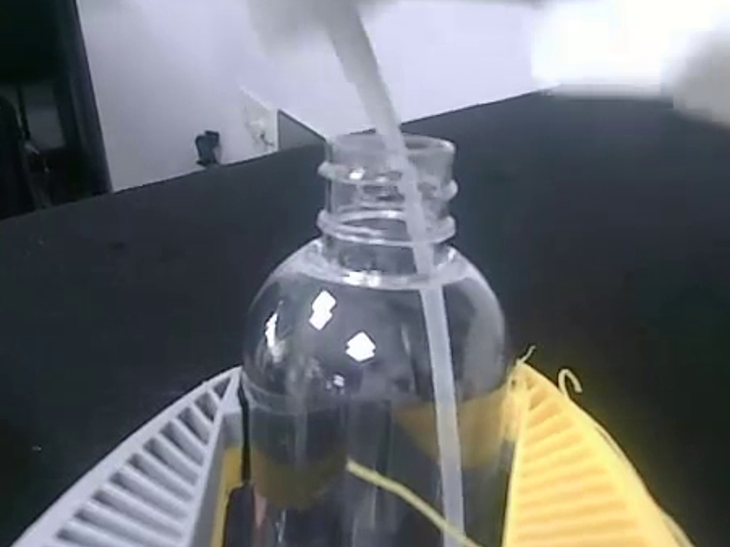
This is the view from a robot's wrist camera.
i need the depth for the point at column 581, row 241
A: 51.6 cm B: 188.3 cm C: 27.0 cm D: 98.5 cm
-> A: 51.6 cm
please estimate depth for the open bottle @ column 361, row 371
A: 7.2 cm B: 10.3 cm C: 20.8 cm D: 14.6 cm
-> B: 10.3 cm
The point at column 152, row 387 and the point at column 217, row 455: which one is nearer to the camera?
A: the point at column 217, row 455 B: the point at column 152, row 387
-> A: the point at column 217, row 455
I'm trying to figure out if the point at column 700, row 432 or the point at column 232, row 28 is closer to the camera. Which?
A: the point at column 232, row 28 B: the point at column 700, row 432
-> B: the point at column 700, row 432
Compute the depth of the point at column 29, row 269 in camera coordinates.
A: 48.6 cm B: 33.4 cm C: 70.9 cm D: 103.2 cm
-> A: 48.6 cm
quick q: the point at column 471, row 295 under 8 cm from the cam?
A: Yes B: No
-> B: No
